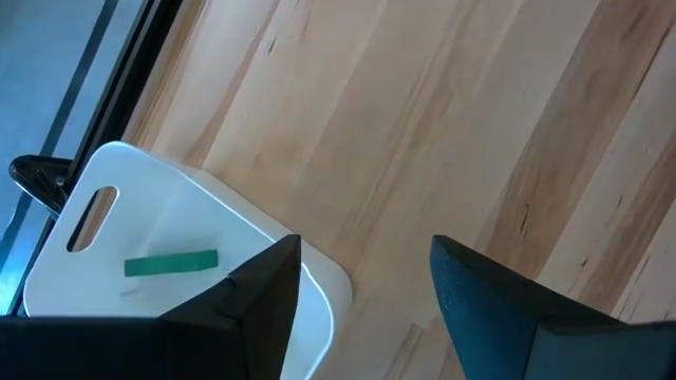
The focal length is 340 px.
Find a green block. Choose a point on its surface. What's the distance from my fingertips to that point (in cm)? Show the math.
Where the fingertips would meet: at (371, 252), depth ≈ 11.0 cm
Green block: at (172, 263), depth ≈ 26.9 cm
Ahead = object depth - fingertip depth = 26.9 - 11.0 = 15.9 cm
Right of the fingertips ≈ -14.2 cm
Down from the fingertips ≈ 3.7 cm
Total distance = √(ahead² + right² + down²) = √(15.9² + (-14.2)² + 3.7²) = 21.6 cm
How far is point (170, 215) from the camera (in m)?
0.295
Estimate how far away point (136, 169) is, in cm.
24.3
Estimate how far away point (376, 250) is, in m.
0.250
